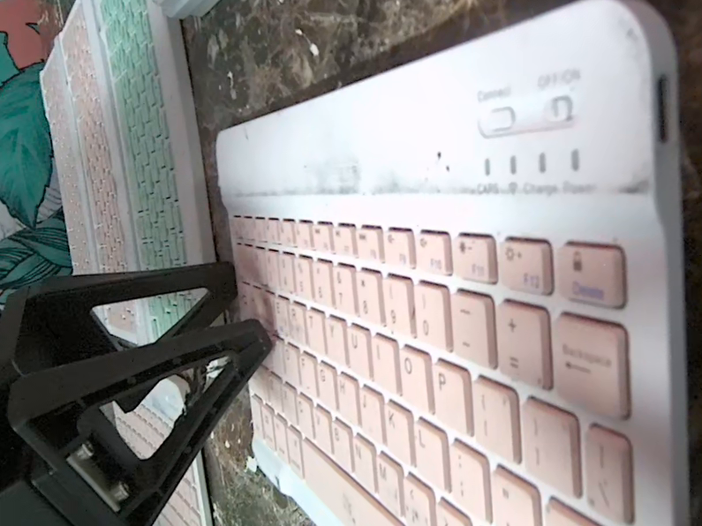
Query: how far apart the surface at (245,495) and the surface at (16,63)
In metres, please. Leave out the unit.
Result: 0.586
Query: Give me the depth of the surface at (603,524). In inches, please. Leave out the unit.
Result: 3.8
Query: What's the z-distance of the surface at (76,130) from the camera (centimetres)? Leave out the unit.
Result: 57.9
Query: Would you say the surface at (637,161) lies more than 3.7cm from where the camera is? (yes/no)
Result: Yes.
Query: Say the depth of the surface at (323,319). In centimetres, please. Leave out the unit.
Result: 20.2
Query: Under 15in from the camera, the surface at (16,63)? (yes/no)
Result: No.
